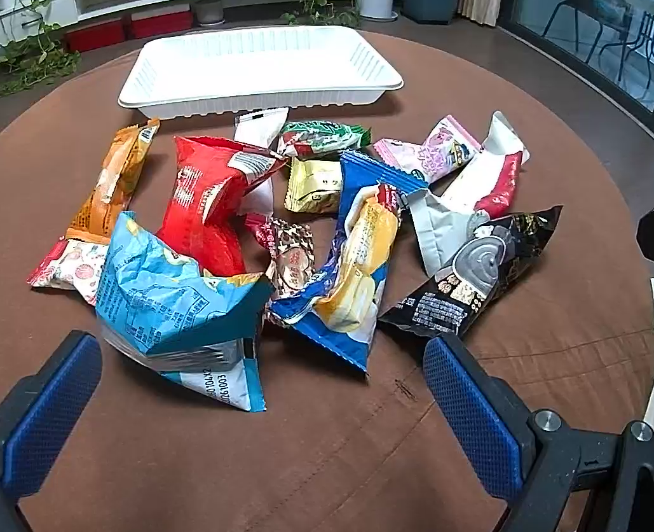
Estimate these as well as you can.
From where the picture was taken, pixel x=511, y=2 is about 90 in away.
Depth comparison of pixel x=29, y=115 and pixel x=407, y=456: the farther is pixel x=29, y=115.
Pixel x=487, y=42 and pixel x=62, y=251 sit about 108 in from each other.
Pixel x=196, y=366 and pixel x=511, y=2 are 131 in apart.
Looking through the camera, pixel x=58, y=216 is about 10 in away.
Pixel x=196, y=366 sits 7 in from the camera.
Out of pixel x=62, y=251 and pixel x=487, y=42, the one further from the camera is pixel x=487, y=42.
